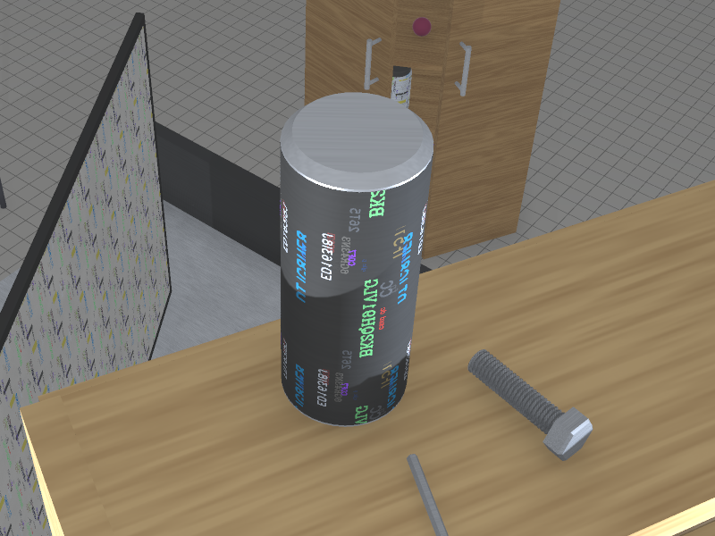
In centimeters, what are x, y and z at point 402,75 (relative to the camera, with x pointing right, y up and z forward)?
(10.5, 44.9, 265.4)

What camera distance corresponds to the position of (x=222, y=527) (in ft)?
1.411

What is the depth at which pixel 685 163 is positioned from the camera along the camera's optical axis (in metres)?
3.014

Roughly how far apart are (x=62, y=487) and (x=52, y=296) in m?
0.432

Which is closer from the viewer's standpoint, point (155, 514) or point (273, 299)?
point (155, 514)

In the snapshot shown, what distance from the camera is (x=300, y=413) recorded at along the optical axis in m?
0.471

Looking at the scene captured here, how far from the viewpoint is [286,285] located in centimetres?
42.6

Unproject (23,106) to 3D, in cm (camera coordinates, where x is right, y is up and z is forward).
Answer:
(-89.9, 43.4, 306.5)

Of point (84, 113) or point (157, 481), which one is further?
point (84, 113)

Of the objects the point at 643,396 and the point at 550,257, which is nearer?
the point at 643,396

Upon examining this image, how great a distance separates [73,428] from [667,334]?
0.262 metres

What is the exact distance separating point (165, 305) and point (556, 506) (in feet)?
2.873

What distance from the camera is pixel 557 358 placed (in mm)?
499

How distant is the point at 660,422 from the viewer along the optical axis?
47.6 cm

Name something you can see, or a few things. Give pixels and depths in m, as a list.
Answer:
- bolt (534, 406): 0.463 m

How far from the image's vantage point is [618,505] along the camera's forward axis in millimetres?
445

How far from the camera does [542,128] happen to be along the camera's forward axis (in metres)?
3.099
